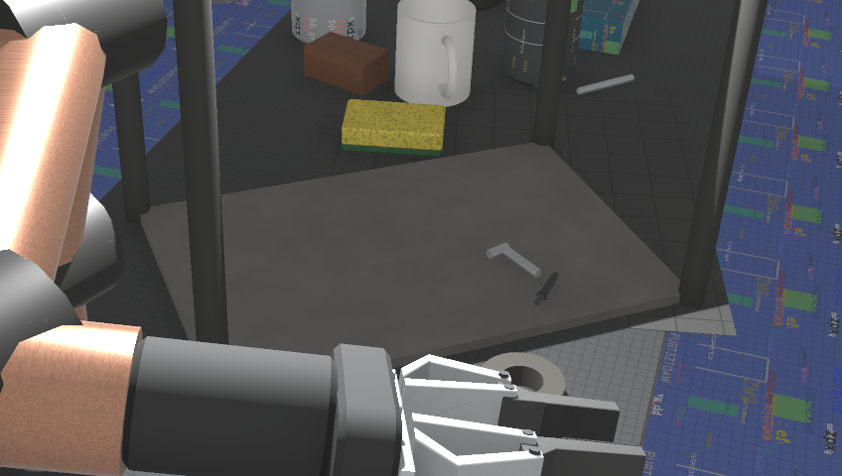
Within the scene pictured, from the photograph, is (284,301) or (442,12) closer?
(284,301)

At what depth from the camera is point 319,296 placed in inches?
39.17

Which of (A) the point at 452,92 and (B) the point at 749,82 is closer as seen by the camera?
(B) the point at 749,82

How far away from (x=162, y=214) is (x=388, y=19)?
495 mm

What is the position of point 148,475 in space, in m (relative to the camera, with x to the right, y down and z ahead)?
(-0.182, 0.159, 0.834)

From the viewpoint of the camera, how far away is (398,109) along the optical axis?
123.2cm

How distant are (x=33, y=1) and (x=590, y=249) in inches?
23.28

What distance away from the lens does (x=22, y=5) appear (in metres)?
0.588

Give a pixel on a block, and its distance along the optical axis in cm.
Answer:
[346, 62], 130.0 cm

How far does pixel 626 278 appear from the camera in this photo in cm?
103.5

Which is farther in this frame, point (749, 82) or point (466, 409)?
point (749, 82)

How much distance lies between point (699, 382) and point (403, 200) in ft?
3.811

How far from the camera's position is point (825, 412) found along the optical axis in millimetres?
2085

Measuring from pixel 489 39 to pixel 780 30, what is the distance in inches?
86.05

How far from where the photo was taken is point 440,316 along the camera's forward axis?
979 mm

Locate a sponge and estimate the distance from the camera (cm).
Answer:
(393, 128), 119.9 cm

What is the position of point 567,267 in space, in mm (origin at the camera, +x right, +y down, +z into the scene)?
(123, 24, 1044)

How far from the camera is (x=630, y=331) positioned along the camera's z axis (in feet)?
3.247

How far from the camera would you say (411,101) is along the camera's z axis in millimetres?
1296
